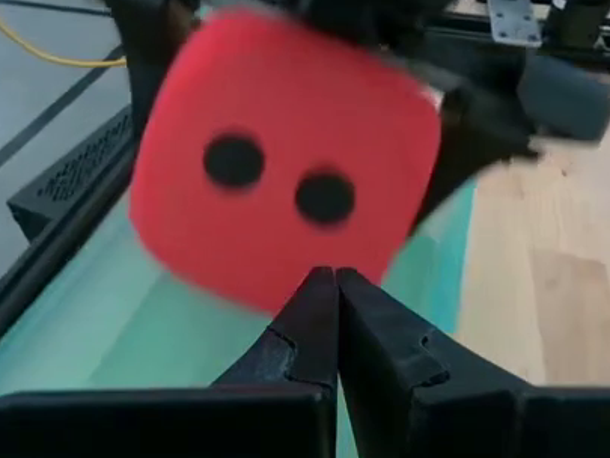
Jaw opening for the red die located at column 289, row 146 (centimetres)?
7.7 cm.
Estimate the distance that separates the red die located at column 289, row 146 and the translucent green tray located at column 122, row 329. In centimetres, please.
19.9 cm.
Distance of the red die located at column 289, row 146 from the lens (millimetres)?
132 mm.
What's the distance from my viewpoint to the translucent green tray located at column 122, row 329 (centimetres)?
28.2 cm.
